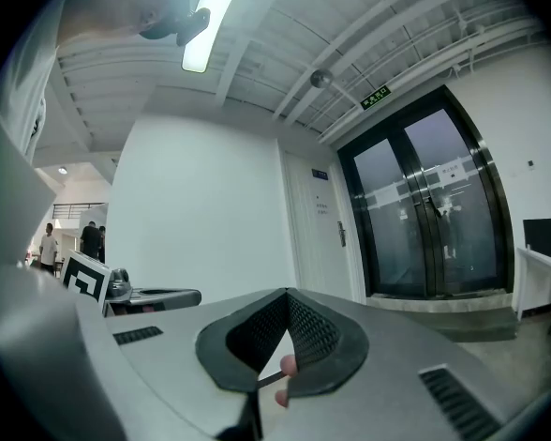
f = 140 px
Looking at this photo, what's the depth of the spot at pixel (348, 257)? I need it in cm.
Depth: 170.9 centimeters.

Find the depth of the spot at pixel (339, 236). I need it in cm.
Maybe 171.4 centimeters.

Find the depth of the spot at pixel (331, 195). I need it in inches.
Approximately 70.6 inches.

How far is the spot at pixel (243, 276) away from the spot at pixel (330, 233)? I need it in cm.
Just about 113.5 centimeters.

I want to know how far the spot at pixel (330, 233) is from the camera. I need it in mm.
The camera is 1631 millimeters from the spot at pixel (330, 233).

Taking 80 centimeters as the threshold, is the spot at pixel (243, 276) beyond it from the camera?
yes

